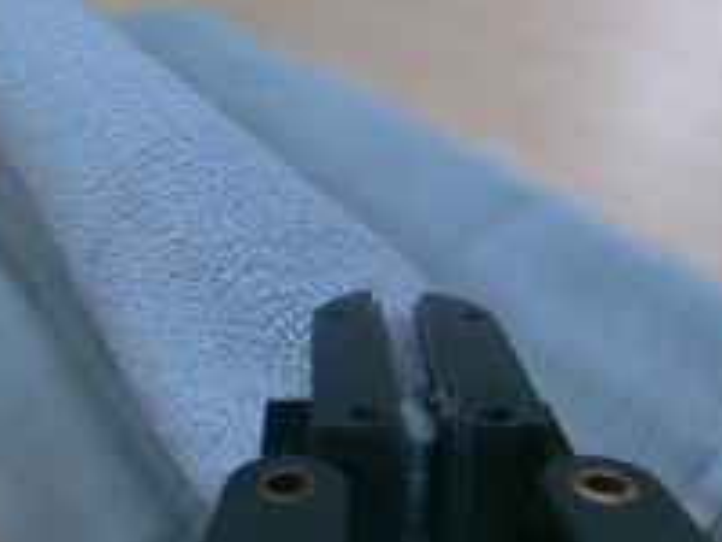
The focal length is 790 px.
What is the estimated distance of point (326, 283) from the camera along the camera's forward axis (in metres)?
0.121

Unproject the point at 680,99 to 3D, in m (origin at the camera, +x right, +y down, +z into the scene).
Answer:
(0.129, -0.069, 0.326)

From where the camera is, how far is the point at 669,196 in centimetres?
28.7

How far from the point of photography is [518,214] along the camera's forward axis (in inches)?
10.77

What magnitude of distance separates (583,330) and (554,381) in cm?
2.0

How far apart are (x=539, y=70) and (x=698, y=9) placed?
0.083 metres

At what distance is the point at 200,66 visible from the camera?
0.387 meters

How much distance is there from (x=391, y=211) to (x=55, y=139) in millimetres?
128

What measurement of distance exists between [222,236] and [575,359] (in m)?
0.125

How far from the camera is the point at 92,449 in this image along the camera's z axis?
0.798 feet

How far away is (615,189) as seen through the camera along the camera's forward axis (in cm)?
29.4

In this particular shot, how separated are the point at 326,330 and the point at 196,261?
0.180 feet

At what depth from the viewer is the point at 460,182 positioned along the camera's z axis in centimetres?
29.3

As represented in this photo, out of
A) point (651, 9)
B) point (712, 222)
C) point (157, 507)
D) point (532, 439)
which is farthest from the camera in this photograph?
point (651, 9)

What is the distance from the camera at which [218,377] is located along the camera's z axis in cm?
11.7

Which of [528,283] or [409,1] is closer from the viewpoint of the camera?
[528,283]

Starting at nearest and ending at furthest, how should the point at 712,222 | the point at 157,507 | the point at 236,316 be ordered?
the point at 236,316 → the point at 157,507 → the point at 712,222

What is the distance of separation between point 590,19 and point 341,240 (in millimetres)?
299

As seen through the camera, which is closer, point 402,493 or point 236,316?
point 402,493

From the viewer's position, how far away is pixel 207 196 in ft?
0.542

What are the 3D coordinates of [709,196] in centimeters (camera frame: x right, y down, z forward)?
(12.3, -2.6, 28.3)

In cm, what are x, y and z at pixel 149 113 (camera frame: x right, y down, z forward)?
(-5.2, -3.8, 19.3)

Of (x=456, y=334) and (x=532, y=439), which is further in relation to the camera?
(x=456, y=334)
